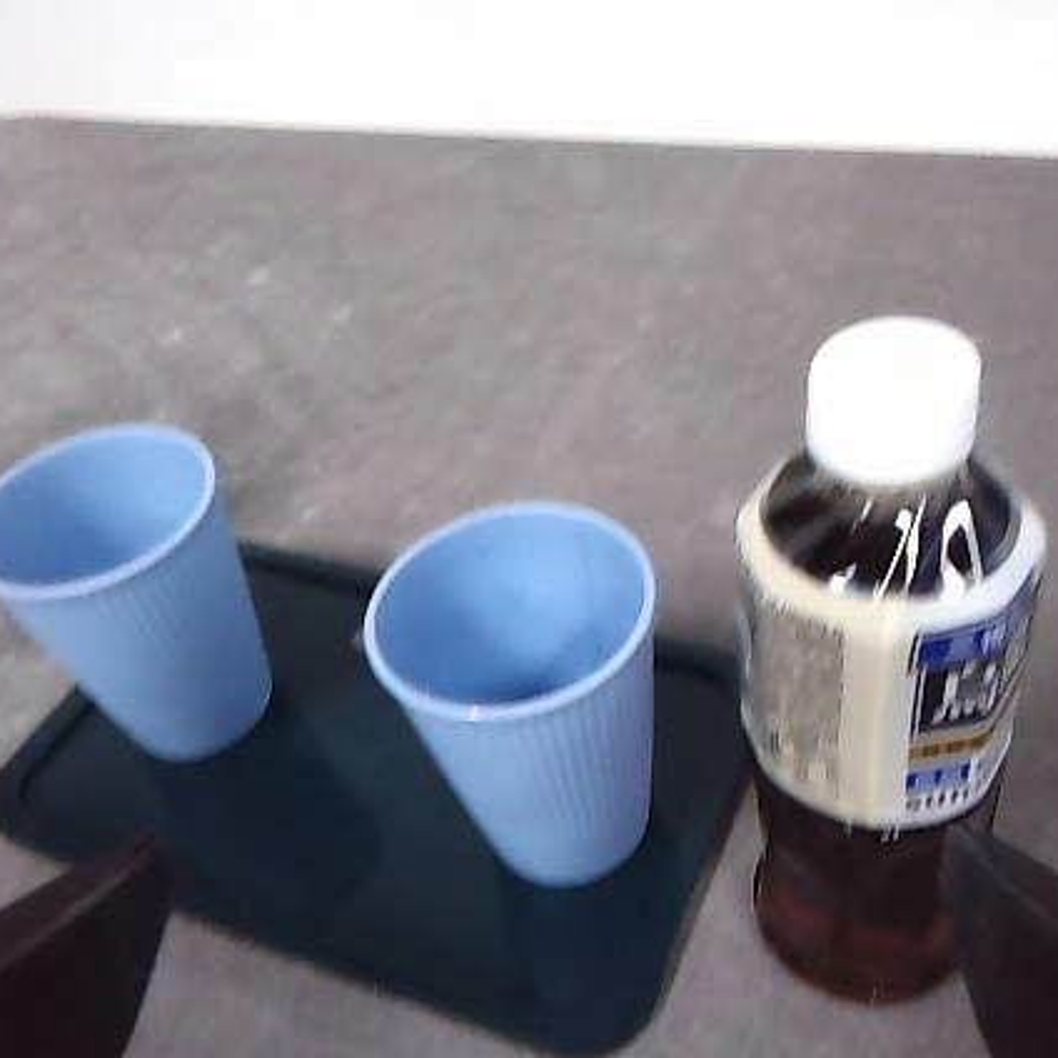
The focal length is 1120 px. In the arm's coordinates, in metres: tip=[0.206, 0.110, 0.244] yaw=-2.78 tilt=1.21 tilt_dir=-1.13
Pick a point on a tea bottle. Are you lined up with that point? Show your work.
Tea bottle: at (889, 660)
Where the gripper would land, going straight down: below the picture
Offset right in the picture ~ 0.054 m
Offset up in the picture ~ 0.083 m
Picture right, in the arm's axes = (cos(yaw), sin(yaw)) = (cos(-2.78), sin(-2.78)) = (-0.935, -0.354)
Picture up, in the arm's axes = (-sin(yaw), cos(yaw)) = (0.354, -0.935)
Move = offset right * picture right + offset up * picture up = 0.054 * (-0.935, -0.354) + 0.083 * (0.354, -0.935) = (-0.021, -0.097) m
Target = tip + move = (0.206, 0.110) + (-0.021, -0.097) = (0.185, 0.013) m
Length of the move = sqrt((-0.021)**2 + (-0.097)**2) = 0.099 m
Lined up (within 0.02 m)? 0.099 >= 0.02, so no
